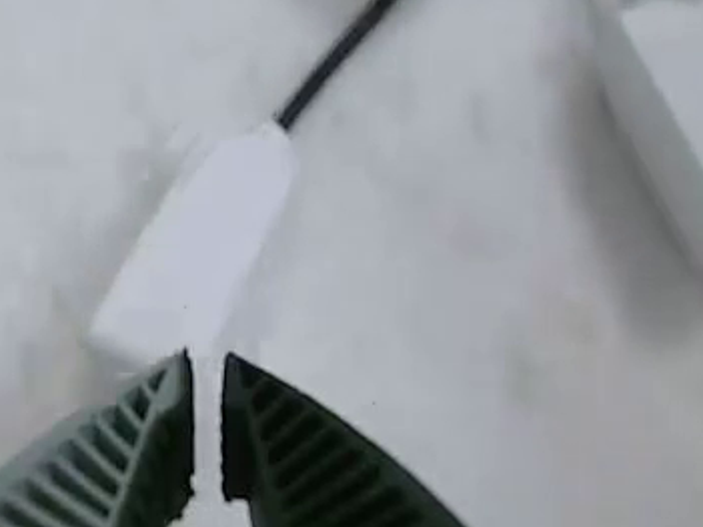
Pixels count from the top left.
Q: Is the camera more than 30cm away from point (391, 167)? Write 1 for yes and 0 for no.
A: 0
